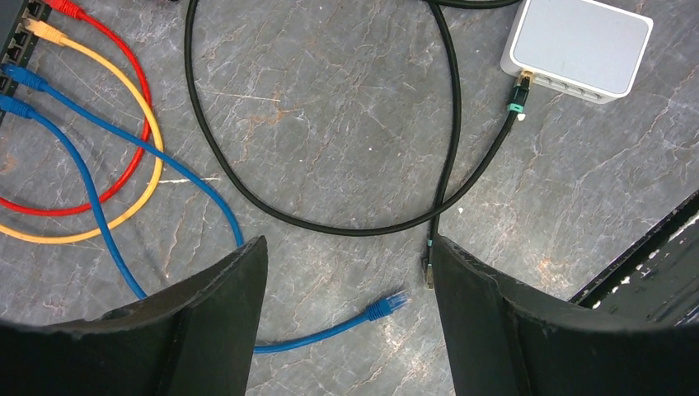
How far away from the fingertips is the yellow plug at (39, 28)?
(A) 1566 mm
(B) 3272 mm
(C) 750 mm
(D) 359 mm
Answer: (D)
